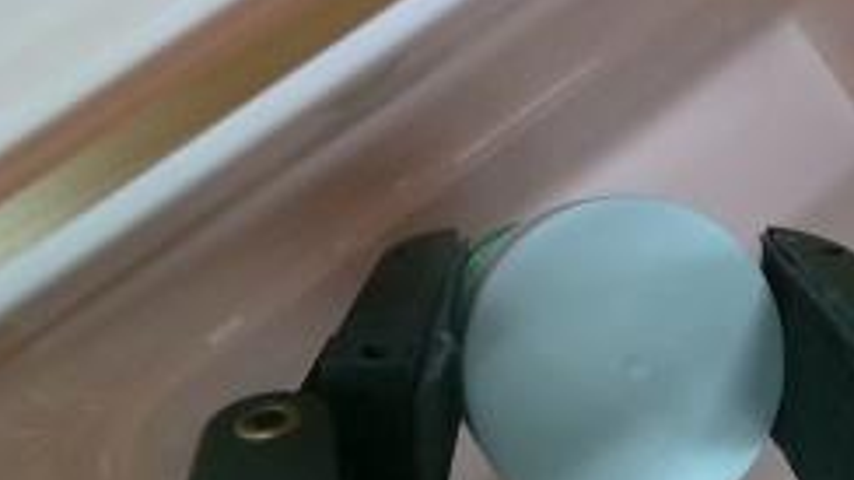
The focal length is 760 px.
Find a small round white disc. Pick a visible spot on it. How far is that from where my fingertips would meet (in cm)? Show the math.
Where the fingertips would meet: pixel (604, 292), depth ≈ 11.4 cm
Small round white disc: pixel (624, 324), depth ≈ 7.7 cm
Forward = object depth - fingertip depth = 7.7 - 11.4 = -3.7 cm
Right of the fingertips ≈ -0.1 cm
Down from the fingertips ≈ 0.1 cm
Straight-line distance = √(forward² + right² + down²) = √((-3.7)² + (-0.1)² + 0.1²) = 3.7 cm
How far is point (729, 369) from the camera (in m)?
0.08
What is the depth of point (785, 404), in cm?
8.6
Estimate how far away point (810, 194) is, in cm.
20.5
